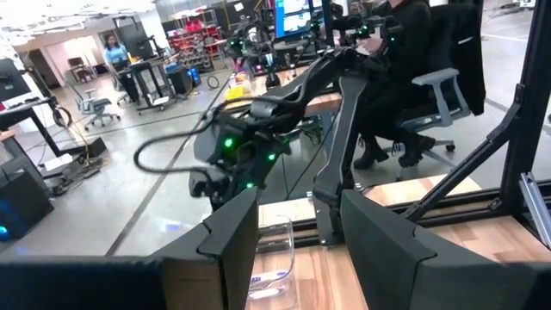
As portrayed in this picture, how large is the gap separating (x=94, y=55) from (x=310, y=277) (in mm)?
5685

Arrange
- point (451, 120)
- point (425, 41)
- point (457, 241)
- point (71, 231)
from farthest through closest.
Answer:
1. point (71, 231)
2. point (451, 120)
3. point (425, 41)
4. point (457, 241)

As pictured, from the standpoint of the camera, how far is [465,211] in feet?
2.043

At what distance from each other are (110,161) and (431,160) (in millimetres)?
3802

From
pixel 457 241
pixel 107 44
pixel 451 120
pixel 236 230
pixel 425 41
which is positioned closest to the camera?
pixel 236 230

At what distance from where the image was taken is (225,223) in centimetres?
7.5

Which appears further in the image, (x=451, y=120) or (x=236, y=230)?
(x=451, y=120)

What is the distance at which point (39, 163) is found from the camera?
11.689 ft

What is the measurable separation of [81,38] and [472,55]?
5.514 m

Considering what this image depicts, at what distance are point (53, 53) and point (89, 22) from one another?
770 mm

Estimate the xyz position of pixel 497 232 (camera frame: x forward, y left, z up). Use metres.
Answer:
(0.576, -0.459, -0.156)

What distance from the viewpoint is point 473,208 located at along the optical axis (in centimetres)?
62.1

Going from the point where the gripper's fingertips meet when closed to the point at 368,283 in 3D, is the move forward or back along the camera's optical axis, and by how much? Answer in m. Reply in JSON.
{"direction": "back", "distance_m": 0.027}

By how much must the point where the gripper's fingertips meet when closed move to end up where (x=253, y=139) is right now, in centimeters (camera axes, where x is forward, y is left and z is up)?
(30.3, 4.5, 4.6)

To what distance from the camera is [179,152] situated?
137.98 inches

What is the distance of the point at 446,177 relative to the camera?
22.70 inches

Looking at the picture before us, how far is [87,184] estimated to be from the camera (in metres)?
3.295

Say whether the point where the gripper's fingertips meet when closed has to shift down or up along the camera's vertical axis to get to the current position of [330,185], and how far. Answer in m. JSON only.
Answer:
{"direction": "down", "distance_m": 0.041}

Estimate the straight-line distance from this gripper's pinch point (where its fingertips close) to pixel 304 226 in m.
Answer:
0.613

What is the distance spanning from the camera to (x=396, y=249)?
0.067 meters

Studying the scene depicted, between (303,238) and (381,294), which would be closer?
(381,294)

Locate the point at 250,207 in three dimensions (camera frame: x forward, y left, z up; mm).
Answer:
(87, 8, -16)

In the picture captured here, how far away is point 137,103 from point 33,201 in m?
3.037

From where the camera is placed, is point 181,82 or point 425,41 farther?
point 181,82

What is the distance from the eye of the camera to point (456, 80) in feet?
5.544

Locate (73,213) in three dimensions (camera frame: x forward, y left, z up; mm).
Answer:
(2775, 2049, -562)

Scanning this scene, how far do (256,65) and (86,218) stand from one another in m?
2.156
